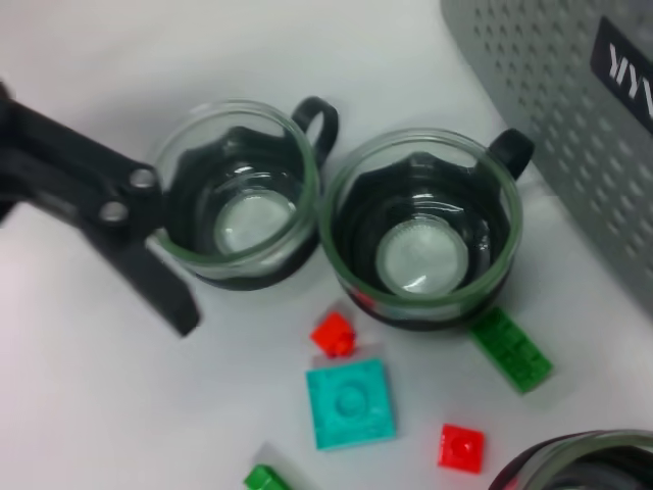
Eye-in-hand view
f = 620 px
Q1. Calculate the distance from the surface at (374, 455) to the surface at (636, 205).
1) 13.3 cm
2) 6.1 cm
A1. 1) 13.3 cm

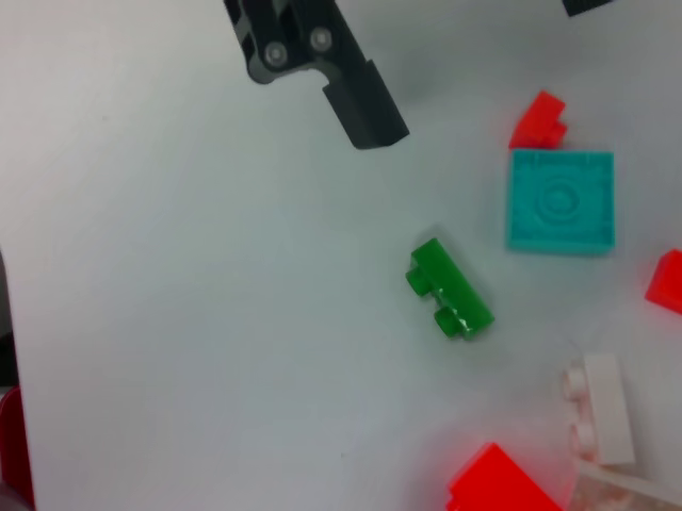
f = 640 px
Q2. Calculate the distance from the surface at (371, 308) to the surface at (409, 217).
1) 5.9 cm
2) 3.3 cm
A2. 2) 3.3 cm

